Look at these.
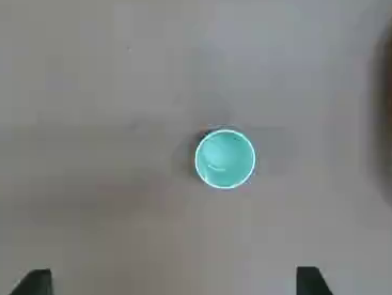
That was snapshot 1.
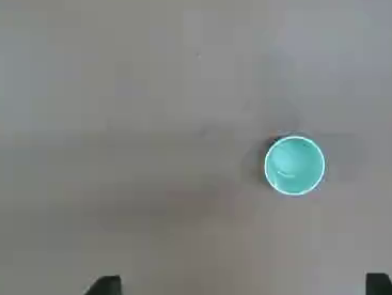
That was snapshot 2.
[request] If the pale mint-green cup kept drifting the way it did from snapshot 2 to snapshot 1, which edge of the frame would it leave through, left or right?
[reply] Left.
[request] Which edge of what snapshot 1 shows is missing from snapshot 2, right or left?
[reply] Right.
